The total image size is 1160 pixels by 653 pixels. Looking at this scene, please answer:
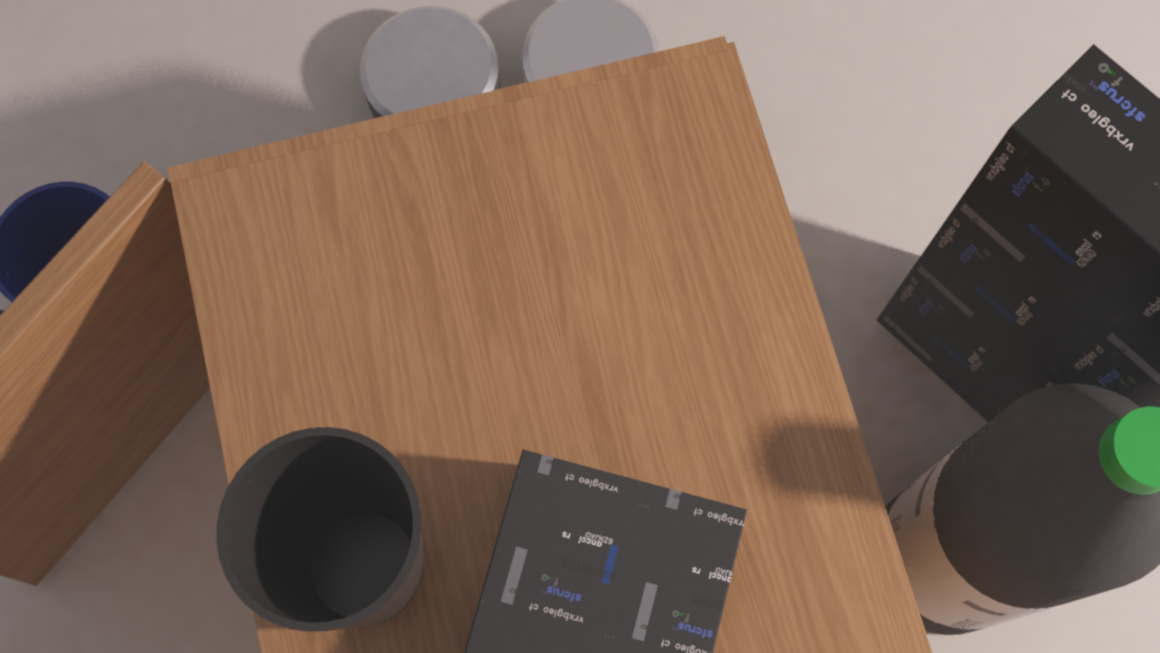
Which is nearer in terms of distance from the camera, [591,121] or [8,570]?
[591,121]

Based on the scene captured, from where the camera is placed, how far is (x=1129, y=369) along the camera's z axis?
2.179 ft

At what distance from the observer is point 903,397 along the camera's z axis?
33.29 inches

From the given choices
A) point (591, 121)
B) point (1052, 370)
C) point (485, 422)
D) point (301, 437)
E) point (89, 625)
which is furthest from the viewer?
point (89, 625)

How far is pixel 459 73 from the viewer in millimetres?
867

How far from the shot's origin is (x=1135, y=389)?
2.209 feet

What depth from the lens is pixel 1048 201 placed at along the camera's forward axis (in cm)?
61.2

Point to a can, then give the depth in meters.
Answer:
(427, 61), 0.870 meters

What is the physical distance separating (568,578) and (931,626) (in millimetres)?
309

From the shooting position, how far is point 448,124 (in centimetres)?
65.0

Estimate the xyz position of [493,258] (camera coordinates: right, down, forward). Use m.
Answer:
(-0.039, -0.030, 0.632)

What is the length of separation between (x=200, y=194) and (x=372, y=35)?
0.270m

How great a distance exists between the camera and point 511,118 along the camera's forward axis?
65.1cm

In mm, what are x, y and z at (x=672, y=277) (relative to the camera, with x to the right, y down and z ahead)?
(41, -22, 629)

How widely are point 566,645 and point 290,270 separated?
8.22 inches

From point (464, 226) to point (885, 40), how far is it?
1.305 feet

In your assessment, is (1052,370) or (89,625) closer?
(1052,370)

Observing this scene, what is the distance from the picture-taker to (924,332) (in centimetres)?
81.6
